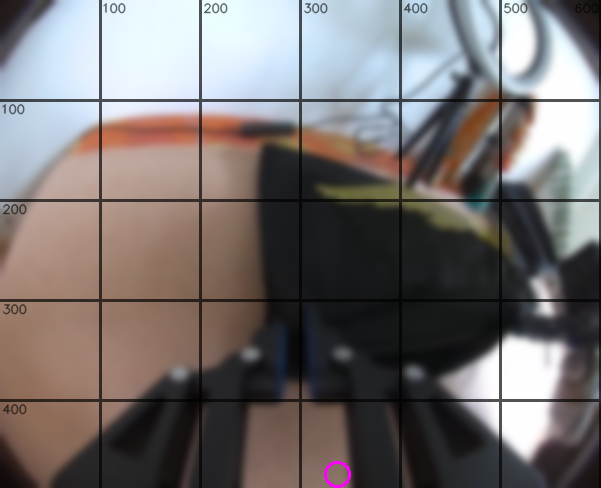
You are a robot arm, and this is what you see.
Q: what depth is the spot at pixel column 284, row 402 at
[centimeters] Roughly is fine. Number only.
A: 11
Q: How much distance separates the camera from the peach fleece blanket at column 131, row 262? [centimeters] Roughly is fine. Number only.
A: 13
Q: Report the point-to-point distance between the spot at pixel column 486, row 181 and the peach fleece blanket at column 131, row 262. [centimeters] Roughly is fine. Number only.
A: 57
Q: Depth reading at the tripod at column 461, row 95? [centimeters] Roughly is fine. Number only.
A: 20
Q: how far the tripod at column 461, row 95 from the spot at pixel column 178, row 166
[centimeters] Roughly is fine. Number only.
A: 36
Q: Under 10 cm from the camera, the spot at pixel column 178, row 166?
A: No.
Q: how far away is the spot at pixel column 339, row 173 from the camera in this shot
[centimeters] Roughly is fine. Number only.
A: 23
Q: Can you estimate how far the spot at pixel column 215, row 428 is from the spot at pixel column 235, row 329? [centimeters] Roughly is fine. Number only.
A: 8
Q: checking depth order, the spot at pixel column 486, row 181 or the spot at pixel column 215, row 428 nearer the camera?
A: spot at pixel column 215, row 428
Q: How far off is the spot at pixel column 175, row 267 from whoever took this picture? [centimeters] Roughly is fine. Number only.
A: 14
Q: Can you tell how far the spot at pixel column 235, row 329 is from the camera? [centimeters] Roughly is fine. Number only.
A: 13
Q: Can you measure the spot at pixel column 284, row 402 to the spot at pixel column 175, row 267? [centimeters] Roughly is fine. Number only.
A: 11
